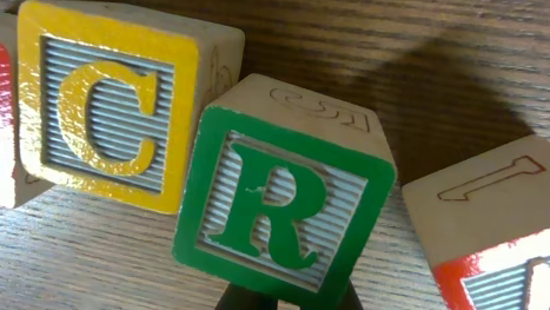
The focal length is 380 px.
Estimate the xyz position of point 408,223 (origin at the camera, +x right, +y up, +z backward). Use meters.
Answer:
(0.032, -0.016, -0.092)

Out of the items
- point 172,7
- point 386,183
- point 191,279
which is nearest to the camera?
point 386,183

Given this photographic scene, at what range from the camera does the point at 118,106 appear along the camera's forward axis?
0.062 meters

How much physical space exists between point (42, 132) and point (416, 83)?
0.239 ft

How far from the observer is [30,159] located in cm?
6.6

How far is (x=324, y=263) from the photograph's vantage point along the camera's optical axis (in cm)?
6.4

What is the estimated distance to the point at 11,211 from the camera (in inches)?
4.32

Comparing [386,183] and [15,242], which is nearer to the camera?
[386,183]

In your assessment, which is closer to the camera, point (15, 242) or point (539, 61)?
point (539, 61)

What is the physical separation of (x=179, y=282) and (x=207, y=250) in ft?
0.163

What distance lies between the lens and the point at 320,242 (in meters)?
0.063

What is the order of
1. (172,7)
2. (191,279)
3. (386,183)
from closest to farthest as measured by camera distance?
(386,183), (172,7), (191,279)

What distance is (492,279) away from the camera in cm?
6.1

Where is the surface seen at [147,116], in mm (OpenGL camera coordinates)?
(-21, 6, -62)

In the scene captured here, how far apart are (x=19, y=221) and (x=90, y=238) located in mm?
23

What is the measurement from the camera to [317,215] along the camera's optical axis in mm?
61

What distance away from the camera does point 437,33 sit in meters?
0.077

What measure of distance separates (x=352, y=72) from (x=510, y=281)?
4.8 centimetres

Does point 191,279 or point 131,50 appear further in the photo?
point 191,279

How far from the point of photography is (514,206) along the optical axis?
65mm

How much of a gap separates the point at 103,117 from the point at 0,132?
2.0 cm

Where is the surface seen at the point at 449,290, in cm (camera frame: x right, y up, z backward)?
(2.8, -2.2, -6.3)

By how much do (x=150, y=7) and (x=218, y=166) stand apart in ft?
0.150
